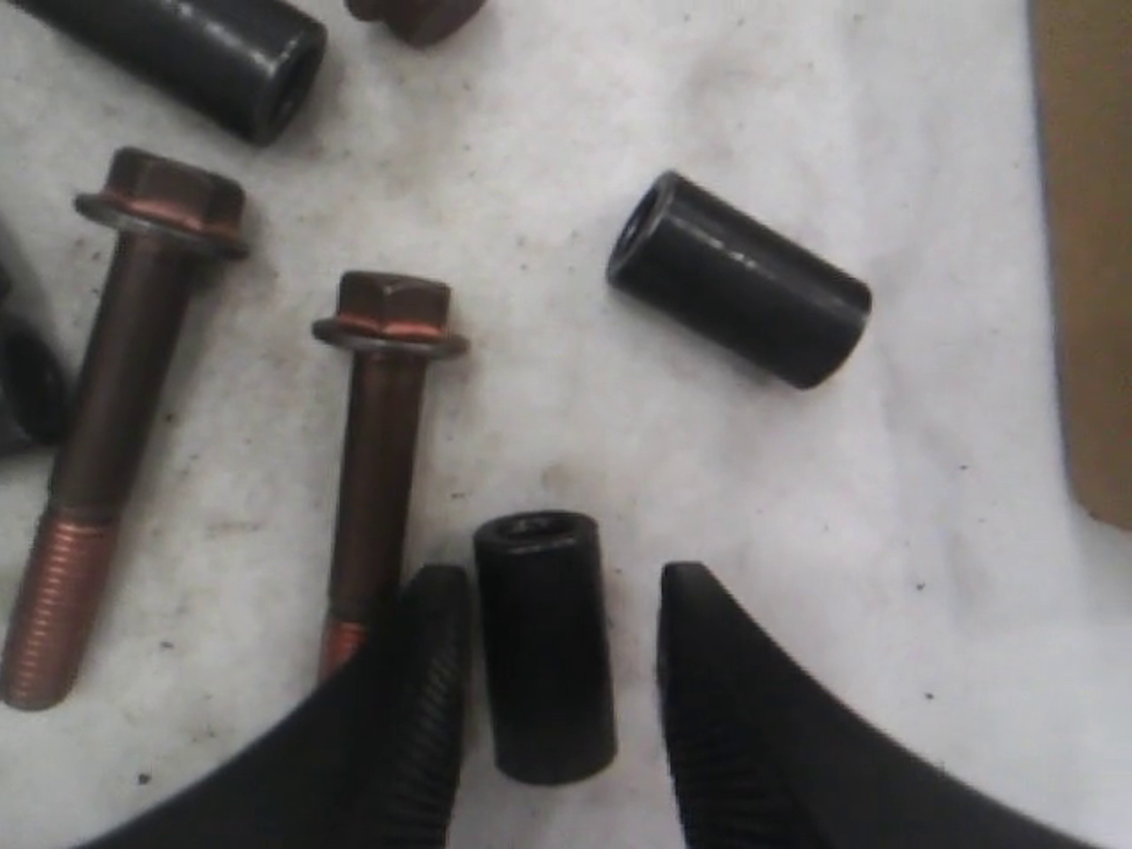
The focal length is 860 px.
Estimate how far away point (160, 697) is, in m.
0.123
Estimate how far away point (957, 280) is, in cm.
13.8
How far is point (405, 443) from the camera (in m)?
0.115
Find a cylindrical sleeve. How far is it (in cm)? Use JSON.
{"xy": [543, 646], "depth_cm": 11.2}
